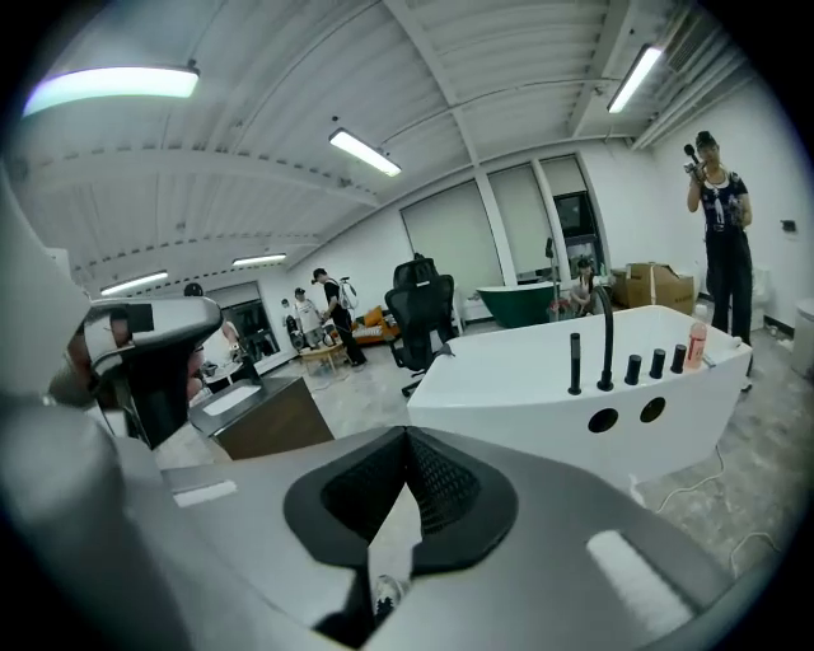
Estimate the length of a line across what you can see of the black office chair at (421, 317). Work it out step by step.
Physical span ≈ 42.3 cm
Opposite edges: (395, 318), (451, 317)
Apparent span = √((451 − 395)² + (318 − 317)²) = 56 px
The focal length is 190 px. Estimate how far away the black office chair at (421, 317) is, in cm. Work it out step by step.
Depth = focal length × physical span ÷ apparent span = 190 × 42.3 ÷ 56 = 143.5 cm
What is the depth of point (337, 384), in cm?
253.8
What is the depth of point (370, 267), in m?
4.098
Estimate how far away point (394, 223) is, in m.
3.557
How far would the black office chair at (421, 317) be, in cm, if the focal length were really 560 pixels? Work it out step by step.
Depth = focal length × physical span ÷ apparent span = 560 × 42.3 ÷ 56 = 423.0 cm
